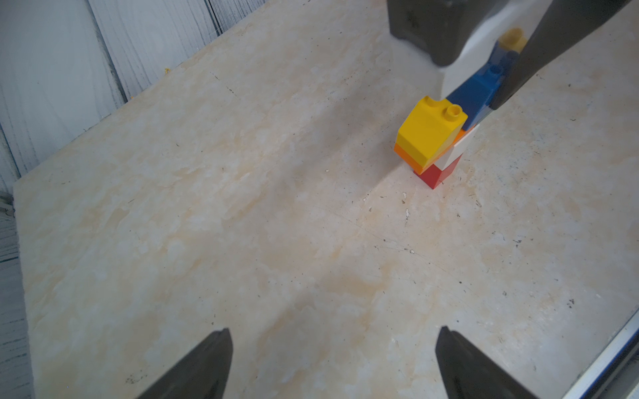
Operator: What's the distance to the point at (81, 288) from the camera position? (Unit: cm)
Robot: 28.8 centimeters
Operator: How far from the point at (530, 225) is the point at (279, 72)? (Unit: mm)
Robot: 390 millimeters
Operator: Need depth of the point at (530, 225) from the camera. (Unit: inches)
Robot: 9.0 inches
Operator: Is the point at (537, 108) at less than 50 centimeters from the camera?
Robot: yes
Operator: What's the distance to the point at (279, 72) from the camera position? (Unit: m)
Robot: 0.368 meters
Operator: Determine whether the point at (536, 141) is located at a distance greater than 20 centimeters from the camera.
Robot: yes
